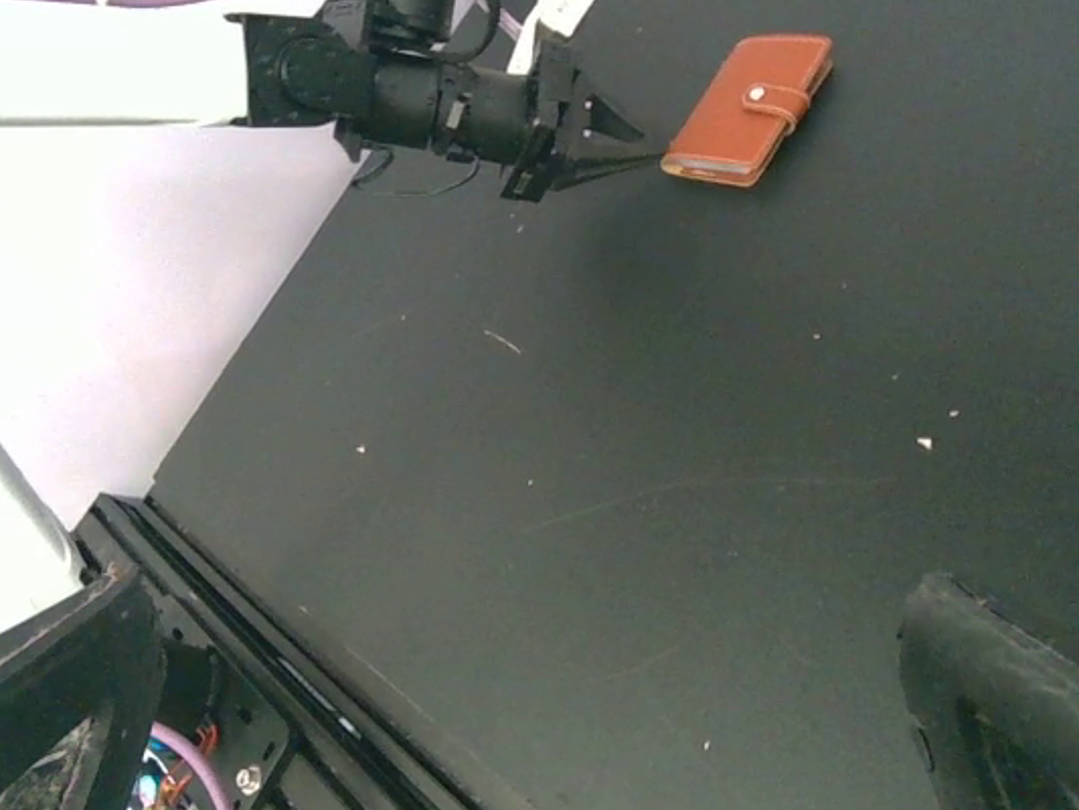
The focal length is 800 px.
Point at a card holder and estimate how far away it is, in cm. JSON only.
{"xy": [756, 100], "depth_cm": 49.0}
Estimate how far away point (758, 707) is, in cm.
33.0
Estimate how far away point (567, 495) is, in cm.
44.4
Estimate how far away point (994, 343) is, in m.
0.35
